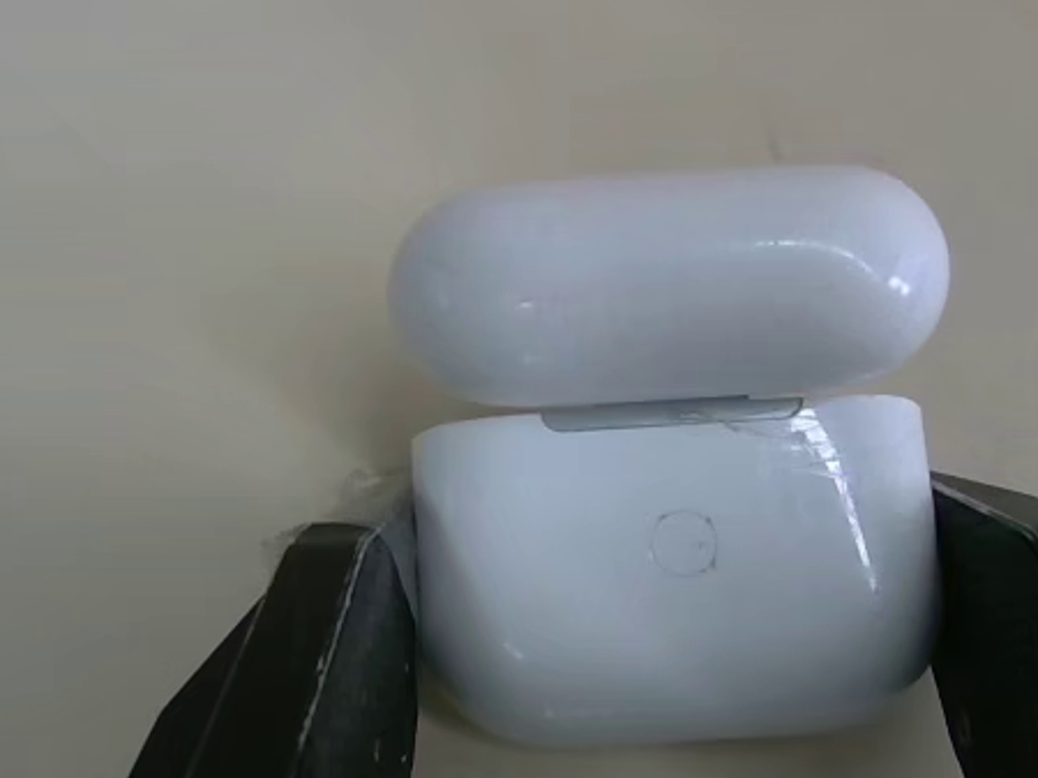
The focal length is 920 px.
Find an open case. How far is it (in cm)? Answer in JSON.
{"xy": [670, 552], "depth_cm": 8.4}
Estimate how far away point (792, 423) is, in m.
0.086
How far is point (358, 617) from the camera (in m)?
0.073
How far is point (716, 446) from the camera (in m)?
0.086
